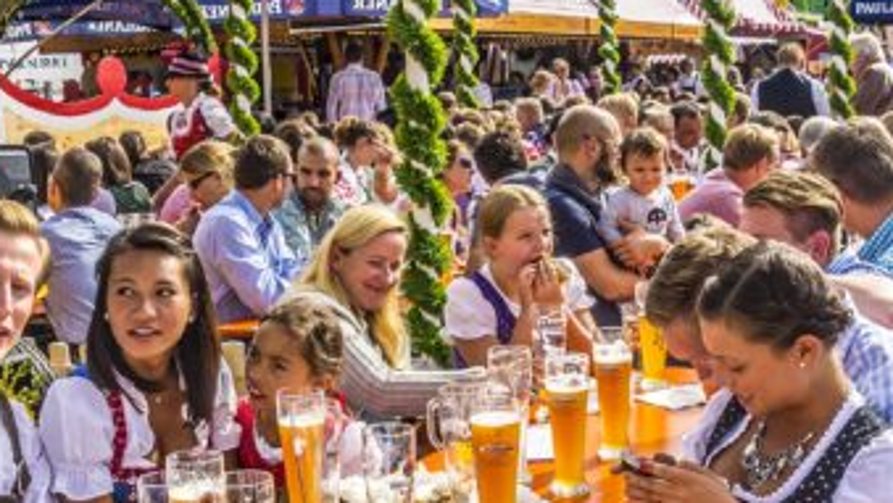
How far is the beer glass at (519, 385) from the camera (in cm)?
318.3
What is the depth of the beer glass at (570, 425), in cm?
300.8
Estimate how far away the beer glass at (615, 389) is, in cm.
336.1
